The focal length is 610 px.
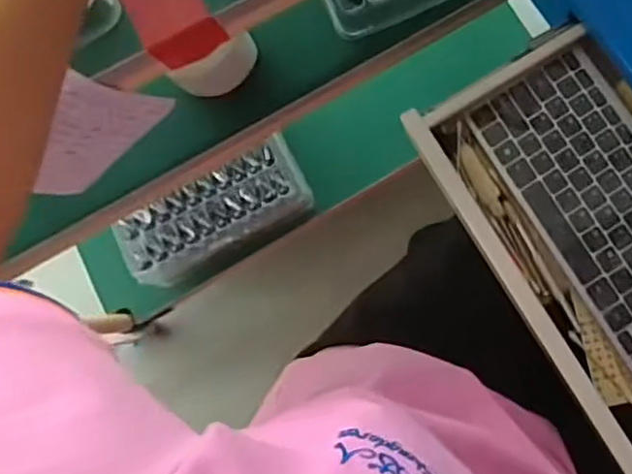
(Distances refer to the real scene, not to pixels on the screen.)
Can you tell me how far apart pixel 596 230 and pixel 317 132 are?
1.787ft

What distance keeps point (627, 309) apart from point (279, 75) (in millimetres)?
372

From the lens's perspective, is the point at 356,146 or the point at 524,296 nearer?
the point at 524,296

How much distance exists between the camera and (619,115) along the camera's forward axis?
45.3 centimetres

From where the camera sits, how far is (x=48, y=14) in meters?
0.303

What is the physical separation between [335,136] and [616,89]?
1.712ft

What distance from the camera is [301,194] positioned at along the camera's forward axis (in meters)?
0.912

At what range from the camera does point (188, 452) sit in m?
0.222

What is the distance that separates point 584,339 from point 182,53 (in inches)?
14.23

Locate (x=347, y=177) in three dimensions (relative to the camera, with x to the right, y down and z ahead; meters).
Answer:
(0.052, -0.094, 0.947)

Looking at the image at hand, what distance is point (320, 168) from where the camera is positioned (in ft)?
3.128

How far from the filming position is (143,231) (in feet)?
3.040

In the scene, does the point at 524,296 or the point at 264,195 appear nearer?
the point at 524,296

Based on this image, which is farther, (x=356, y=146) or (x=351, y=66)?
(x=356, y=146)

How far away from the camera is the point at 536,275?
1.557ft

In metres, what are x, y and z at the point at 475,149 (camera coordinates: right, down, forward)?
(0.134, -0.073, 0.493)

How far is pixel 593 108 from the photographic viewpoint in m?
0.461

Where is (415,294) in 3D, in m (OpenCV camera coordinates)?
(0.090, 0.049, 0.542)

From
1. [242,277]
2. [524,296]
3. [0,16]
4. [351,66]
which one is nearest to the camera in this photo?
[0,16]

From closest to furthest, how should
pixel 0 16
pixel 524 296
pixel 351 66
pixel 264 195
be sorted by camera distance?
pixel 0 16
pixel 524 296
pixel 351 66
pixel 264 195

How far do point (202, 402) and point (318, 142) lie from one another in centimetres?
49.7

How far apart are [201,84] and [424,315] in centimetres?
28.1

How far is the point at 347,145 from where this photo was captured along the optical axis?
0.929 metres
